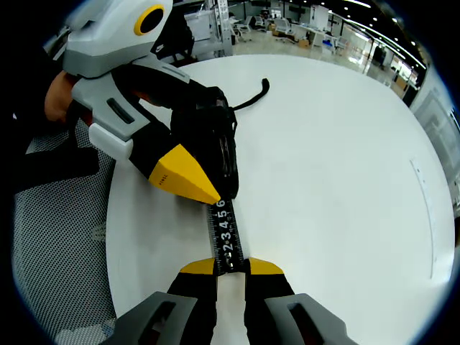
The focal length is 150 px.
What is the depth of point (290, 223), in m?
0.137
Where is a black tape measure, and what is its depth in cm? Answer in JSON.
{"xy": [226, 244], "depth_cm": 11.1}
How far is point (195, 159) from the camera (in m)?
0.108
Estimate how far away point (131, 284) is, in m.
0.116
